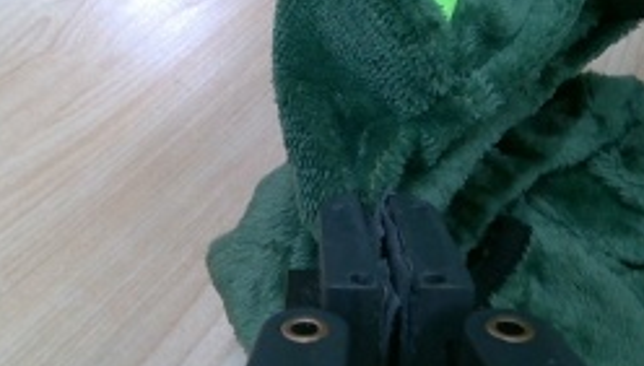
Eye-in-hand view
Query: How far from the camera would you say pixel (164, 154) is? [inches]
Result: 8.7in.
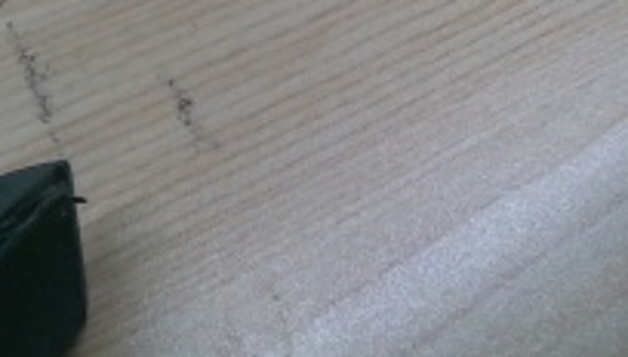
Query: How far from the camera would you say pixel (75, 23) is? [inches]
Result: 4.7in.
